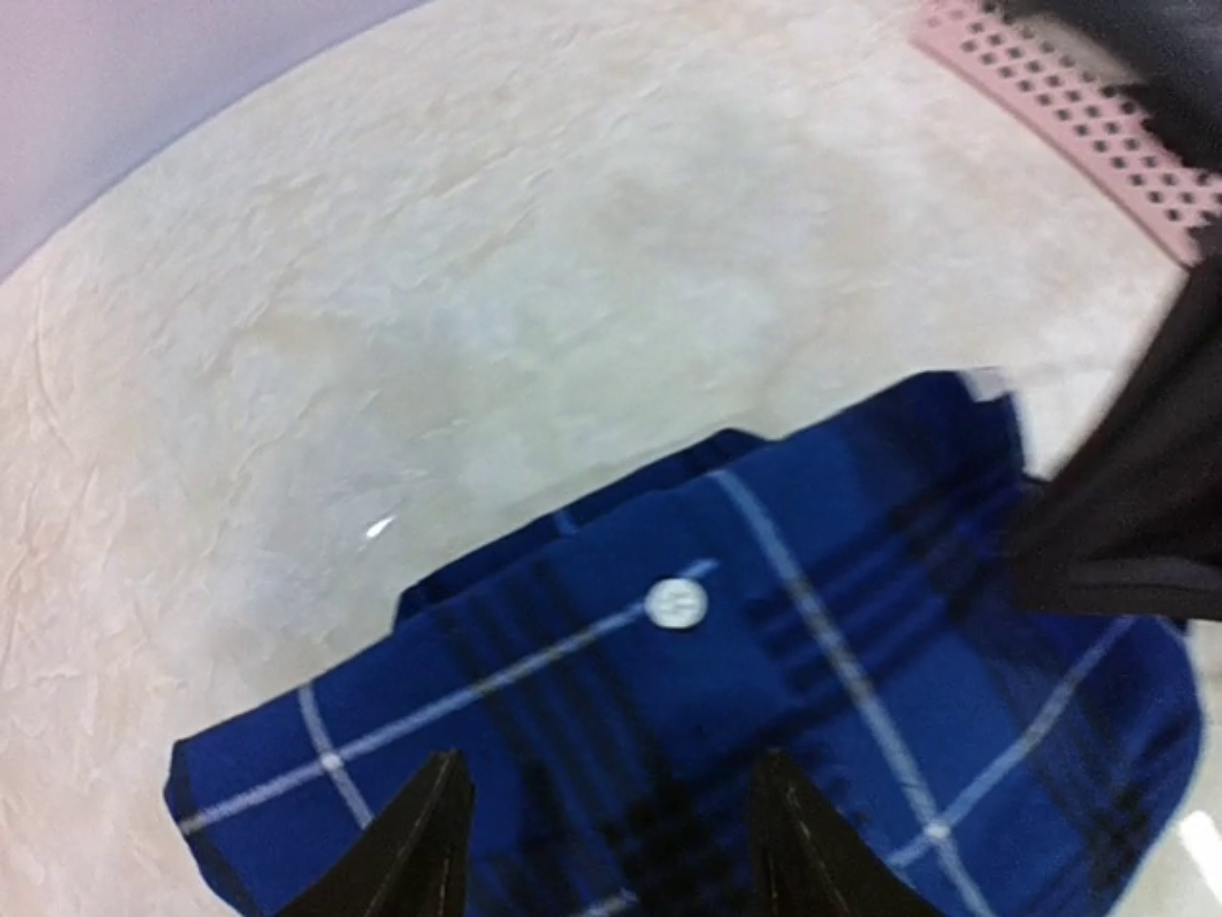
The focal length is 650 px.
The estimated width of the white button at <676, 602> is 1.5 cm.
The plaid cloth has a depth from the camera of 14.4 cm.
